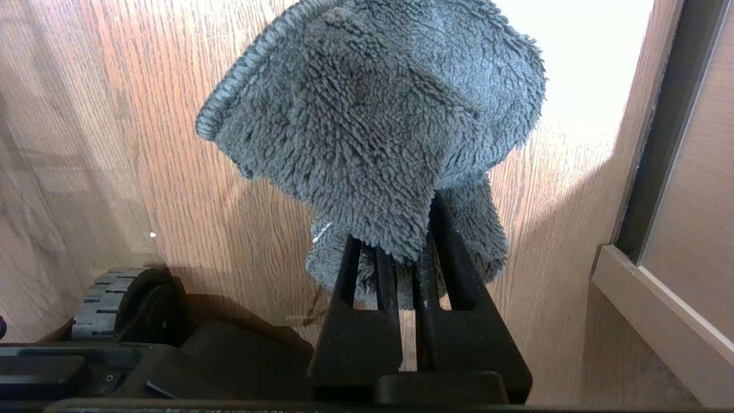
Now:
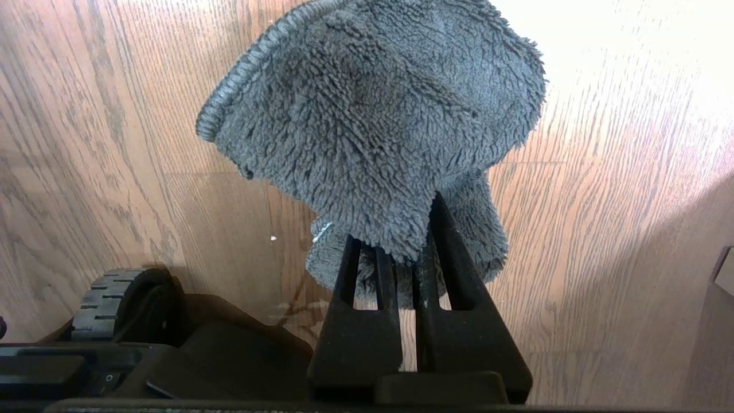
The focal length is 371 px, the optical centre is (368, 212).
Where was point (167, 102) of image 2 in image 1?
[27, 94]
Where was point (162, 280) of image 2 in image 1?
on the gripper
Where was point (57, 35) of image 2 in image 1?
out of view
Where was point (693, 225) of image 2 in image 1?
[564, 234]
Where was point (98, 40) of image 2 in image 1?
out of view
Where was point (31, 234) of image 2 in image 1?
out of view
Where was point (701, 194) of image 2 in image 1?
[567, 201]
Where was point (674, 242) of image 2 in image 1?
[547, 252]
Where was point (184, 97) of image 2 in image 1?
[44, 90]
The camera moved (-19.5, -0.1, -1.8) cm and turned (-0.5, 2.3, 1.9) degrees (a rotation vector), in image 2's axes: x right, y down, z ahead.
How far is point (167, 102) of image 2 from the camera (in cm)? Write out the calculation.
Same point in image 1: (27, 94)
Lens distortion: small
Without the rotation = (27, 94) rotated by (0.5, -2.3, -1.9) degrees = (-7, 98)
Disparity in x = -7 - 167 = -174 px
Pixels from centre = -7 - 368 = -375 px
Depth = (focal length * move right - pixels from centre * move ahead) / disparity = (371 * (-19.5) - (-375) * (-1.8)) / (-174) = (-7234.5 - 675) / (-174) = -7909.5 / (-174) = 45.5 cm
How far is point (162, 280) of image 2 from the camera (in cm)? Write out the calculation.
Same point in image 1: it moves with the camera, so can't triangulate
Depth by eye ~ 52.3 cm
